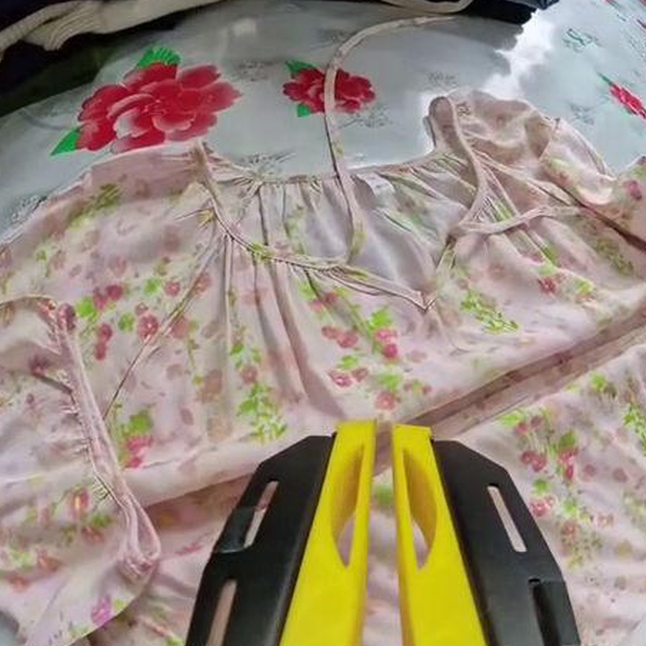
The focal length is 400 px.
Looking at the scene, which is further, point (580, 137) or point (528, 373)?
point (580, 137)

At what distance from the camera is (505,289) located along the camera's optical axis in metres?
0.30

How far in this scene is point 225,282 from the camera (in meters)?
0.28

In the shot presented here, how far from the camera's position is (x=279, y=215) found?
31.4 centimetres

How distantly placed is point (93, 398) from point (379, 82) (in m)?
0.40

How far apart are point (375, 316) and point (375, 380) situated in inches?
2.09

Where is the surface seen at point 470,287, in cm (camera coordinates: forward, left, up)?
(30.3, -11.4, 3.1)

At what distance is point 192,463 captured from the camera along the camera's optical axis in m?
0.22

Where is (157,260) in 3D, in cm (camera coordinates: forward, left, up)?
(29.0, 12.0, 4.9)

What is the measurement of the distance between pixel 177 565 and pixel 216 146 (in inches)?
12.86

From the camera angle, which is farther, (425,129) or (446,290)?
(425,129)

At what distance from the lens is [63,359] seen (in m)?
0.25

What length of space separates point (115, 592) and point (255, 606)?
185mm

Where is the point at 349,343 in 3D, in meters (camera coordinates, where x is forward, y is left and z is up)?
(0.274, -0.018, -0.014)

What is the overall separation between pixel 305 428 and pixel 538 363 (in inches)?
7.06

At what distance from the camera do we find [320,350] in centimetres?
26.3

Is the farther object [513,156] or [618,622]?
[513,156]

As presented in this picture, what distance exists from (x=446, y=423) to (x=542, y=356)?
0.283ft

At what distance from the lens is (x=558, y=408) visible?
254mm

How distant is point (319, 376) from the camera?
24.7 centimetres

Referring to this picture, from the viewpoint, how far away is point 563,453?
0.25 meters
